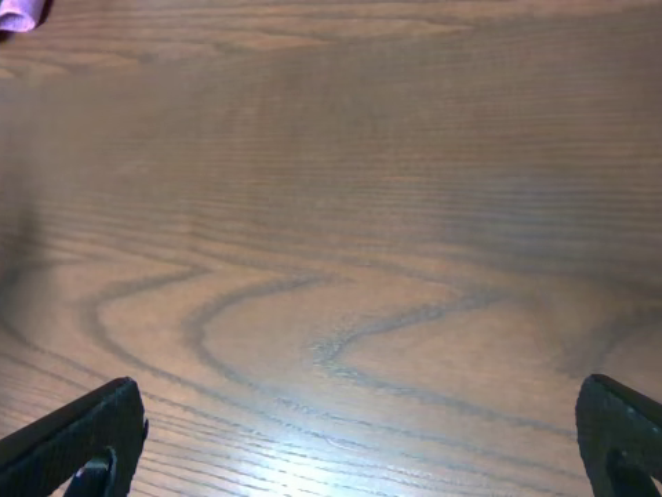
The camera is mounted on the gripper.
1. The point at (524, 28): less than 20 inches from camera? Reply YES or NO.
YES
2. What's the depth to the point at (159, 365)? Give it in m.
around 0.304 meters
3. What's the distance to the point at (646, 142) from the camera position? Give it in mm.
around 235 millimeters
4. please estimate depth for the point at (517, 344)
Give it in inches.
around 9.1 inches
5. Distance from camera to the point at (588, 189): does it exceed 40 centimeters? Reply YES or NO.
NO
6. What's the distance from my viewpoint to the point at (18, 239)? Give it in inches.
around 15.2 inches
